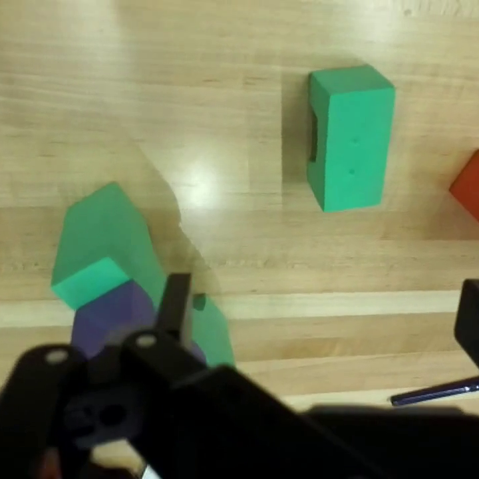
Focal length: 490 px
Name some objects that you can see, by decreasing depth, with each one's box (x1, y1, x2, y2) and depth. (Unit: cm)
1. green block: [307, 65, 395, 212], 25.8 cm
2. green block: [51, 183, 166, 310], 25.3 cm
3. purple block: [71, 281, 155, 359], 23.9 cm

